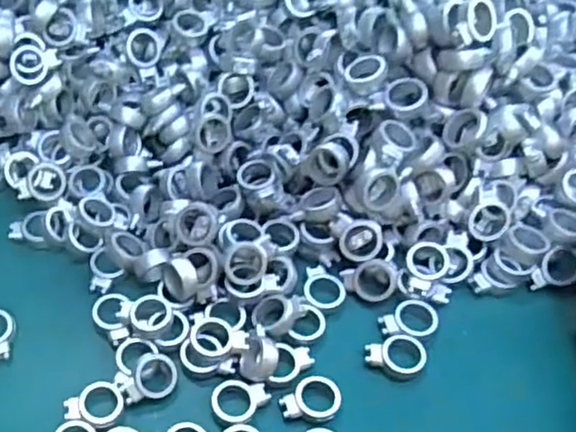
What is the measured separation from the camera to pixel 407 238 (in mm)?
428

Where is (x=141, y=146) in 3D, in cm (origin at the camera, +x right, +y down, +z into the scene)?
(-10.8, -4.8, 45.3)

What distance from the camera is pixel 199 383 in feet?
1.163

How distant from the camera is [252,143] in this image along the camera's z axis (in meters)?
0.443

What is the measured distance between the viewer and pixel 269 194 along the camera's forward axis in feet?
1.366

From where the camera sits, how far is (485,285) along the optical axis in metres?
0.421

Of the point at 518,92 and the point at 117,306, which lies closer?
the point at 117,306

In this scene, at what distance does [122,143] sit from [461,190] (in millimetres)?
225

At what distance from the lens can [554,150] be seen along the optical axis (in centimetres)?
43.6

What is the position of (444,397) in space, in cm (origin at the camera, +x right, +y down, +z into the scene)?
(8.9, 10.9, 37.6)

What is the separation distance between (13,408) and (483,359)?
0.929 feet

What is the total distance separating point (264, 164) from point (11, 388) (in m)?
0.218

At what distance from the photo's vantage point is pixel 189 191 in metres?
0.415

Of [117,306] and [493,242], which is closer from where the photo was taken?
[117,306]

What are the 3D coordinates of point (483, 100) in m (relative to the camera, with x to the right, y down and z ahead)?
(0.115, -0.066, 0.433)

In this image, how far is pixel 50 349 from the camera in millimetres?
365

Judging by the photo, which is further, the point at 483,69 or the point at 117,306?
the point at 483,69

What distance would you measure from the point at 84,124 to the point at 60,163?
0.112 feet

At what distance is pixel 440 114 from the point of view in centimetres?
43.1

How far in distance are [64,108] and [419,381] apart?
30.3 centimetres

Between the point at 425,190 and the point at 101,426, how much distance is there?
0.249m
